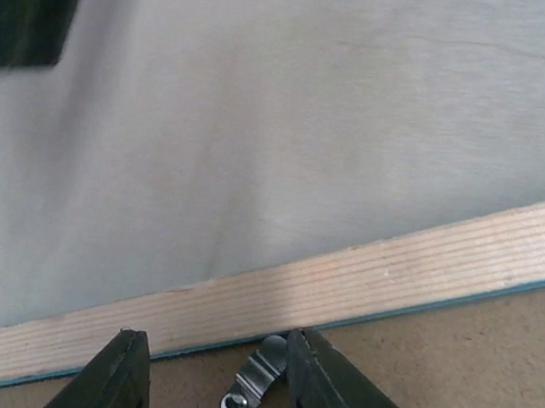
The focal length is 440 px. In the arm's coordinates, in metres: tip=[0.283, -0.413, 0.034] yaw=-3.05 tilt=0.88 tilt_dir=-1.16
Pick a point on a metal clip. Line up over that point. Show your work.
Metal clip: pixel (263, 367)
Where the gripper would land: (235, 358)
Error right in the image ≈ 0.008 m
Error up in the image ≈ -0.003 m
Image right, in the arm's axes = (cos(yaw), sin(yaw)) = (cos(-3.05), sin(-3.05)) = (-0.996, -0.091)
Image up, in the arm's axes = (-sin(yaw), cos(yaw)) = (0.091, -0.996)
Move = error right · image right + error up · image up = 0.008 · (-0.996, -0.091) + (-0.003) · (0.091, -0.996) = (-0.008, 0.002) m
Goal = tip + move = (0.283, -0.413) + (-0.008, 0.002) = (0.275, -0.411) m
Distance to move = √((-0.008)² + 0.002²) = 0.008 m
Lined up before moving (within 0.02 m)? 0.008 < 0.02, so yes
